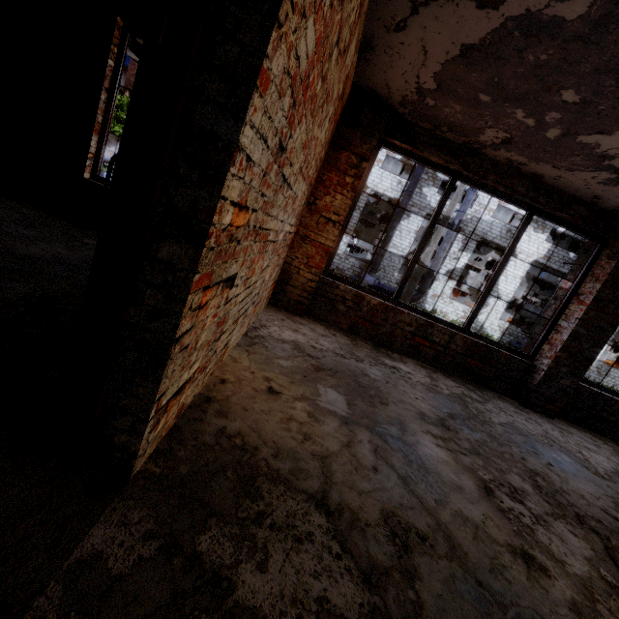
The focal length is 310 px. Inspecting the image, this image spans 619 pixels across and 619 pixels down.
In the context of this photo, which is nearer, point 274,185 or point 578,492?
point 274,185

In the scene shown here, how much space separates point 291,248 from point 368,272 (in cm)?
2029

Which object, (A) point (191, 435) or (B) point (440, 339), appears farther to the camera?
(B) point (440, 339)

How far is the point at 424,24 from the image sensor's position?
2.61 m

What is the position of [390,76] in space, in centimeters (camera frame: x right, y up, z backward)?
(92, 266, -353)

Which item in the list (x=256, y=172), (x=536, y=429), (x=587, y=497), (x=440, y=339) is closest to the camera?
(x=256, y=172)

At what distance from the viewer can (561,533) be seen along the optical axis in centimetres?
226

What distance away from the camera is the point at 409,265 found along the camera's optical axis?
16.3 ft

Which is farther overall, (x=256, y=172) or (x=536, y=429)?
(x=536, y=429)

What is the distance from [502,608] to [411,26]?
4078 millimetres

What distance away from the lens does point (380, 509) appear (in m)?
1.79

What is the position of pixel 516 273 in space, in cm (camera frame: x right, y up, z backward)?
(1598, 279, -2384)

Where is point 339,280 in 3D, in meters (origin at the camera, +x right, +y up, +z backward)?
(0.50, 0.47, -5.05)

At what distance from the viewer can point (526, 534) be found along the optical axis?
6.88ft

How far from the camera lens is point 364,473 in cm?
202

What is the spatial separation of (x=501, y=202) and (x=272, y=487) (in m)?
26.9

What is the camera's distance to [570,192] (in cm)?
450

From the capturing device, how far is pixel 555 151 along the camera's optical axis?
11.9ft

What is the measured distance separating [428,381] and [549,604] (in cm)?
285

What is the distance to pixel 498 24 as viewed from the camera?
2.32 meters

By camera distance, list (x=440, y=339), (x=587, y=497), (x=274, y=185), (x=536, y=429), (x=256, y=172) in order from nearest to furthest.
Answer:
1. (x=256, y=172)
2. (x=274, y=185)
3. (x=587, y=497)
4. (x=536, y=429)
5. (x=440, y=339)

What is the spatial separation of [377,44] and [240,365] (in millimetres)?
3407

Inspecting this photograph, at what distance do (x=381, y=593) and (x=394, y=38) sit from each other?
4.12m
